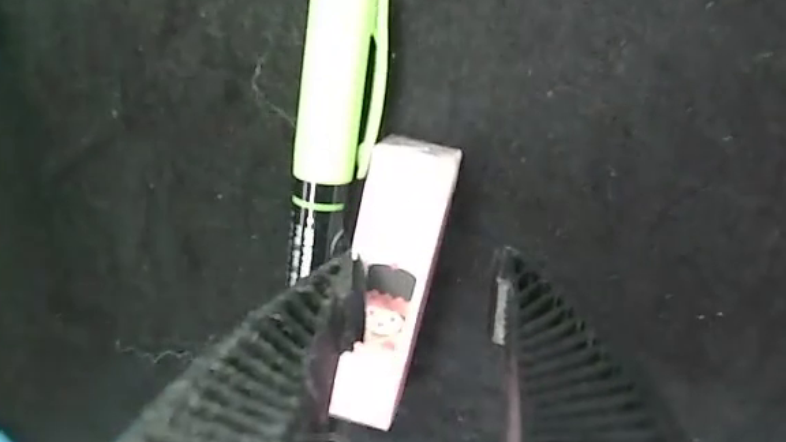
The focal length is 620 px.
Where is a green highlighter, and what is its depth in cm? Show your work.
Position in the image: (348, 15)
Endpoints: (296, 121), (379, 129)
Apparent size = sqrt((379 - 296)^2 + (129 - 121)^2) = 83 px
Real size ≈ 1.6 cm
Depth = focal length * real size / apparent size = 620 * 1.6 / 83 = 12.0 cm
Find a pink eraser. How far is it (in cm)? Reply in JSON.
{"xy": [411, 176], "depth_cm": 12.0}
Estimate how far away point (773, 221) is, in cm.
13.4
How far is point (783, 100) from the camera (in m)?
0.13
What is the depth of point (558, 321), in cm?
10.8
